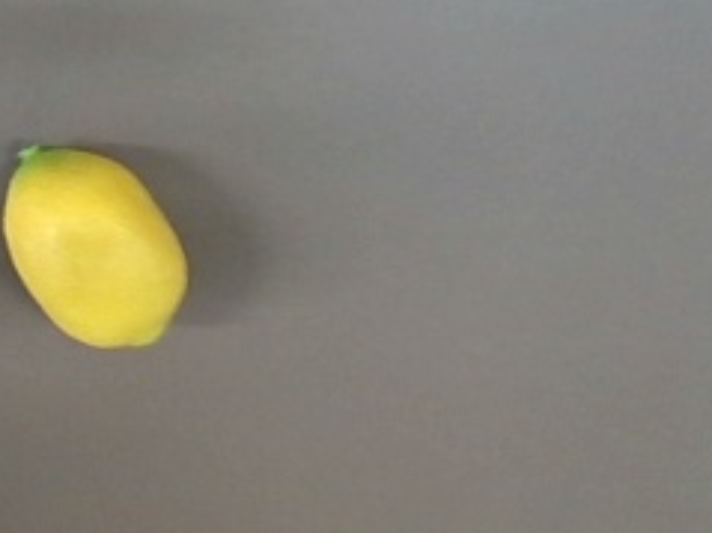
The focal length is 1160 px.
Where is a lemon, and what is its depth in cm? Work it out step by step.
Location: (93, 242)
Endpoints: (24, 151), (157, 337)
Apparent size = sqrt((157 - 24)^2 + (337 - 151)^2) = 229 px
Physical size ≈ 9.3 cm
Distance = focal length * physical size / apparent size = 1160 * 9.3 / 229 = 47.1 cm
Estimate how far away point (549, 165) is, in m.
0.48
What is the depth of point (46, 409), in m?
0.52
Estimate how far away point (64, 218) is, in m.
0.45
